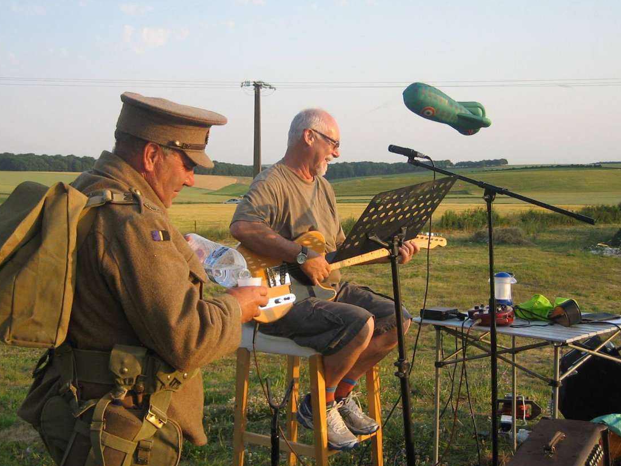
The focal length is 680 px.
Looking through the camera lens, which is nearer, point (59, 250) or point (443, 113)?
point (59, 250)

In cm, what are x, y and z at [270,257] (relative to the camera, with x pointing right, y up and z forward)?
(-25, -15, 421)

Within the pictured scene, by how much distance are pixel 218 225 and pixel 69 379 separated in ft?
77.3

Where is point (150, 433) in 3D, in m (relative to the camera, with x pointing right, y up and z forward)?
(-0.52, -0.66, 2.19)

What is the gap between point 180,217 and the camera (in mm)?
30238

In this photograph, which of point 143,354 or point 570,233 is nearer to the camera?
point 143,354

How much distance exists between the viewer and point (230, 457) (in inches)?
181

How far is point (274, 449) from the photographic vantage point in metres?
2.76

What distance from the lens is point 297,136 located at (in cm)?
467

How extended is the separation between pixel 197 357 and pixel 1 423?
3806 mm

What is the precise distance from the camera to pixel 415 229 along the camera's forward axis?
362 centimetres

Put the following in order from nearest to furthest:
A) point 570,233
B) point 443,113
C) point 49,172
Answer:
point 443,113 → point 570,233 → point 49,172

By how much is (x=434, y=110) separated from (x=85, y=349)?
2.27m

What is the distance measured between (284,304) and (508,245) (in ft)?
62.2

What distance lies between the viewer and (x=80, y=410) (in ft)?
6.99

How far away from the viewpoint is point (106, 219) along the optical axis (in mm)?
2075

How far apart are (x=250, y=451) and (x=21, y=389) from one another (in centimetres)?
275

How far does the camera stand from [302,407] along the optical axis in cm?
418

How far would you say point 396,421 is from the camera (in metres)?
5.23

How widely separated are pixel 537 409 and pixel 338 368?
2141mm

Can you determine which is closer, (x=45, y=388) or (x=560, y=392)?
(x=45, y=388)

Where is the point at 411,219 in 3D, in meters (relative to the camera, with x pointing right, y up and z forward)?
(0.53, 0.07, 3.56)

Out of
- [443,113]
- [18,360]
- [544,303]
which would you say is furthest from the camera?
[18,360]
